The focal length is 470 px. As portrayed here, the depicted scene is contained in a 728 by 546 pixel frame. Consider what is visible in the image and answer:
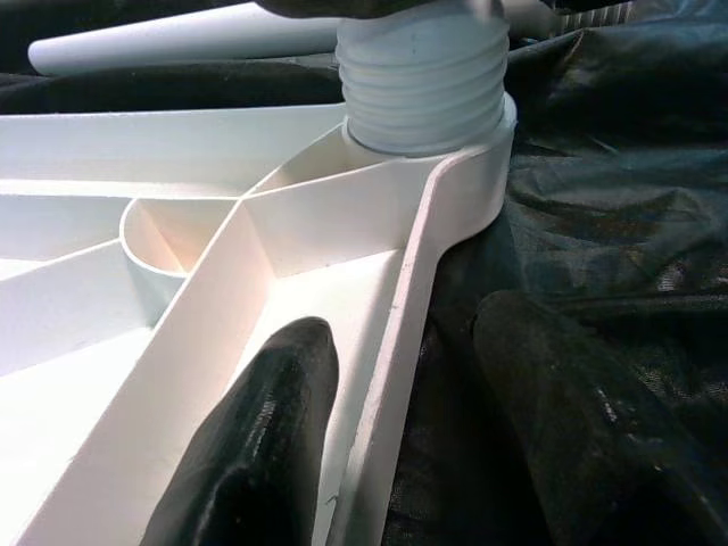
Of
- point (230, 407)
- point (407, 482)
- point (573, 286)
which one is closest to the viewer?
point (230, 407)

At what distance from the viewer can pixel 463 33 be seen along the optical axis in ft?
0.423

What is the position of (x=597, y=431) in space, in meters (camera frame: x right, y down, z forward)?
(0.030, 0.021, 0.061)

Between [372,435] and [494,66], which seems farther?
[494,66]

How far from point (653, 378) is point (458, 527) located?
0.058m

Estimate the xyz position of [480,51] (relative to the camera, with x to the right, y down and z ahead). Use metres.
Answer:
(0.032, -0.065, 0.134)

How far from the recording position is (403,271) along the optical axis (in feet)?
0.341

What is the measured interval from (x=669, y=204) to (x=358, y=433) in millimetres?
144

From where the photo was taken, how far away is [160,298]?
0.519 feet

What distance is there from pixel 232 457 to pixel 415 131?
0.117 meters

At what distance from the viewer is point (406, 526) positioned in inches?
3.84

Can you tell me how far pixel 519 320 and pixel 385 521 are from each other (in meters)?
0.051

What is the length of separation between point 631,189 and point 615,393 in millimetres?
133

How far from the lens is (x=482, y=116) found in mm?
147

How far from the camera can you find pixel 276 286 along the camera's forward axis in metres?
0.176

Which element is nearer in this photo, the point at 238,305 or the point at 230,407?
the point at 230,407

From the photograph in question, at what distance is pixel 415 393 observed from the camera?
0.398 feet

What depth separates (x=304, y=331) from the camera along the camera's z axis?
91 millimetres

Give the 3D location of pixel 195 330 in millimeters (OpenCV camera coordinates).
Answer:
(-50, 16, 131)

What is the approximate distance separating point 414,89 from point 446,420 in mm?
95

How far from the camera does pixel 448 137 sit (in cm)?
14.7

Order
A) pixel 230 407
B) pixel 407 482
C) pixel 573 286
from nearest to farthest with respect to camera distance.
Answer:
pixel 230 407, pixel 407 482, pixel 573 286

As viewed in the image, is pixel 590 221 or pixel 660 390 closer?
pixel 660 390
